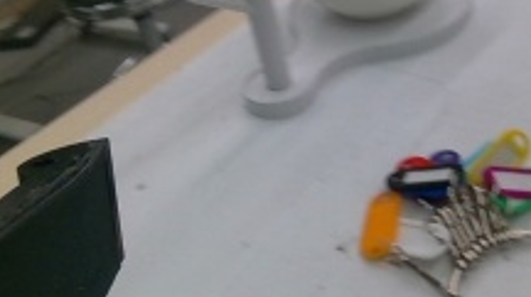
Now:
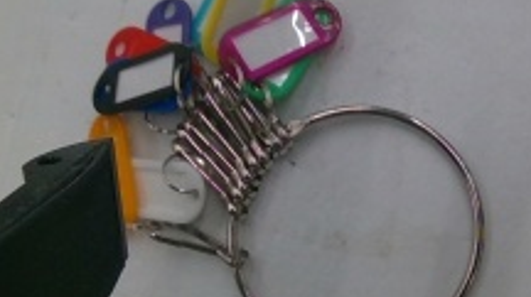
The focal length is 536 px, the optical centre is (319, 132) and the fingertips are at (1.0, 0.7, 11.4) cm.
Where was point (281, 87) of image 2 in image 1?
[515, 208]
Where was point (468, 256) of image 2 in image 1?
out of view
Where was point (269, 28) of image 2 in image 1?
[516, 175]
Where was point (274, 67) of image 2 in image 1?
[515, 193]
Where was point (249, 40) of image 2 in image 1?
[503, 176]
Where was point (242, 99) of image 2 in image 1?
[489, 203]
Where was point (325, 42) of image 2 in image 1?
out of view
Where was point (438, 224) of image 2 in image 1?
out of view
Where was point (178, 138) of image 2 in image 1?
[437, 213]
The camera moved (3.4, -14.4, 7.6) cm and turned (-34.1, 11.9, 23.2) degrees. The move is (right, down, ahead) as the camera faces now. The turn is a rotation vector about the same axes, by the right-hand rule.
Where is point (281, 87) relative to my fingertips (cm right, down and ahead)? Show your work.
Same point in image 1: (515, 208)
Lens distortion: small
With the camera's turn undone = (515, 208) rotated by (34.1, -11.9, -23.2) degrees = (360, -189)
Disparity in y = -189 - 87 = -276 px
Pixels from centre = -189 - 132 = -321 px
Depth = (focal length * move down - pixels from centre * move ahead) / disparity = (536 * (-14.4) - (-321) * 7.6) / (-276) = (-7718.4 - (-2439.6)) / (-276) = -5278.8 / (-276) = 19.1 cm
Right of the camera = (x - centre x) * depth / focal length = (281 - 319) * 19.1 / 536 = -1.4 cm
Down from the camera = (y - centre y) * depth / focal length = (87 - 132) * 19.1 / 536 = -1.6 cm
From the fingertips = (right, down, depth) - fingertips = (-1.4, -1.6, 19.1) - (1.0, 0.7, 11.4) = (-2.4, -2.3, 7.7) cm
Between the fingers? no
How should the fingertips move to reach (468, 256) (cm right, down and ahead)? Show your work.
Same point in image 1: out of view, so can't triangulate
Estimated depth ≈ 17.9 cm
Right of the camera = (x - centre x) * depth / focal length = (468 - 319) * 17.9 / 536 = 5.0 cm
Down from the camera = (y - centre y) * depth / focal length = (256 - 132) * 17.9 / 536 = 4.1 cm
From the fingertips = (right, down, depth) - fingertips = (5.0, 4.1, 17.9) - (1.0, 0.7, 11.4) = (4.0, 3.4, 6.5) cm
Between the fingers? no
